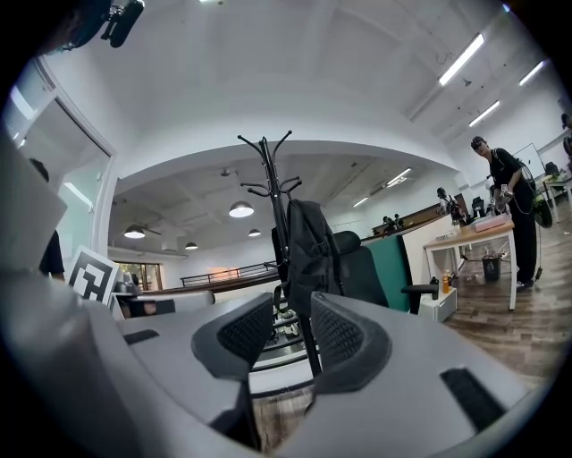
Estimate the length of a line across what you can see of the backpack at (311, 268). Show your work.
Physical span: about 34.1 cm
Edges: (305, 315), (320, 212)
Span in pixels = sqrt((320 - 305)^2 + (315 - 212)^2) = 104 px
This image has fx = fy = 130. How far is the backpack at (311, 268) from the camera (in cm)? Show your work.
Depth = focal length * physical span / span in pixels = 130 * 34.1 / 104 = 42.6 cm
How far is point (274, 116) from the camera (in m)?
1.233
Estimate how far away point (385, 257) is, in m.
1.061
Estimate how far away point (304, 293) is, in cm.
37.4
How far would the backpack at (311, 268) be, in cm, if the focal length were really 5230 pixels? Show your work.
Depth = focal length * physical span / span in pixels = 5230 * 34.1 / 104 = 1714.8 cm
